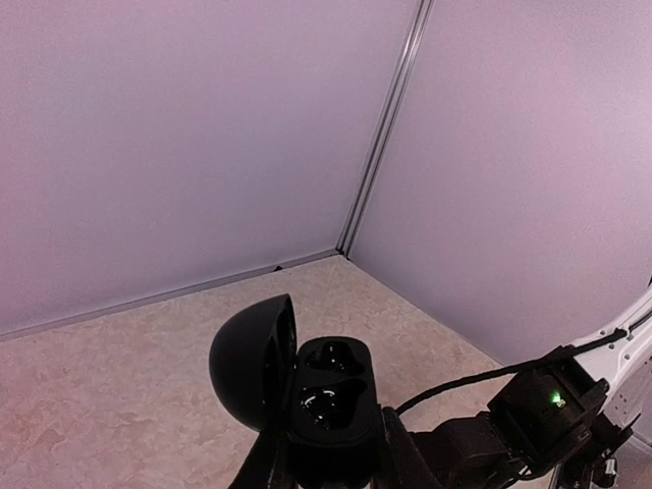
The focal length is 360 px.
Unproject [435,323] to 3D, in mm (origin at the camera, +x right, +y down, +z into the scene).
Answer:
(250, 181, 794)

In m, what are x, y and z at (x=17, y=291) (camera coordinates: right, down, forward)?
(-0.477, 0.072, 0.408)

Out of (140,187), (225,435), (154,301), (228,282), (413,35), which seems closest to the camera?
(225,435)

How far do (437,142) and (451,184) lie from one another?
110 millimetres

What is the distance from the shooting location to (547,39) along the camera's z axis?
592mm

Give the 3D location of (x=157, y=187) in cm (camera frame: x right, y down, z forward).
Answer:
(-27.4, -9.3, 53.5)

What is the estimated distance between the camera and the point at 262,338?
0.07 meters

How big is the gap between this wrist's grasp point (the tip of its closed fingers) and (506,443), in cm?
22.9

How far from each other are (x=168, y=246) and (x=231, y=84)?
0.993 ft

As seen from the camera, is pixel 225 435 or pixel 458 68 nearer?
pixel 225 435

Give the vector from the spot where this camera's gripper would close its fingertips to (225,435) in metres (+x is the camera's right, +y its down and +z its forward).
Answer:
(-0.132, 0.194, 0.313)

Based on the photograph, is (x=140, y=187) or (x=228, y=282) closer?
(x=140, y=187)

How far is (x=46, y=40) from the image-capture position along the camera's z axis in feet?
0.97

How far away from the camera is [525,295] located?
73.5 centimetres

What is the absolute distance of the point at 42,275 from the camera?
434 mm

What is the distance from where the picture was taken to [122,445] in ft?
1.11

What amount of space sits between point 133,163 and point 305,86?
353 mm

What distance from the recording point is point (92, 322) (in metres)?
0.49

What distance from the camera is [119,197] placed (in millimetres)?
489

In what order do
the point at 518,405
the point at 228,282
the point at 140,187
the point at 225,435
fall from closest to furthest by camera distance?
1. the point at 518,405
2. the point at 225,435
3. the point at 140,187
4. the point at 228,282

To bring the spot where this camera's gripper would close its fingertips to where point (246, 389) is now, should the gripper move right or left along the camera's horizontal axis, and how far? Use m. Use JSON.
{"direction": "left", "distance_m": 0.018}

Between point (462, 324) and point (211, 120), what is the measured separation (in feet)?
2.40

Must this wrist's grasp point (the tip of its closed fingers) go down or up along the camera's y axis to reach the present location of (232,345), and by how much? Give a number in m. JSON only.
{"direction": "up", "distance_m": 0.029}

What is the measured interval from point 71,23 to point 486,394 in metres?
0.89

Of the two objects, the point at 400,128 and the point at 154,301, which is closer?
the point at 154,301

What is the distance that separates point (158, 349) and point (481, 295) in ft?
2.31

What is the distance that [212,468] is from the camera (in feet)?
1.18
